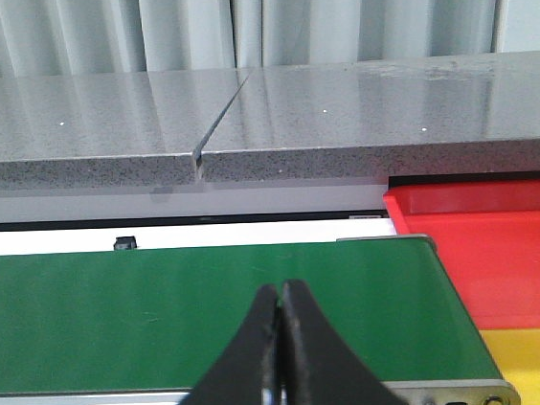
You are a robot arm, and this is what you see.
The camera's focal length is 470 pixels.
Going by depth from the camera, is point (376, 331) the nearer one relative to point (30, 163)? Yes
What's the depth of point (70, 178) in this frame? About 21.9 inches
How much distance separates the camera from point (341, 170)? About 21.1 inches
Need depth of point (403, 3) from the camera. About 40.4 inches
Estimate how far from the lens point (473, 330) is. About 11.2 inches
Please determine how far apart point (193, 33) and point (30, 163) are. About 25.2 inches
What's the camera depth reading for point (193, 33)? About 42.6 inches
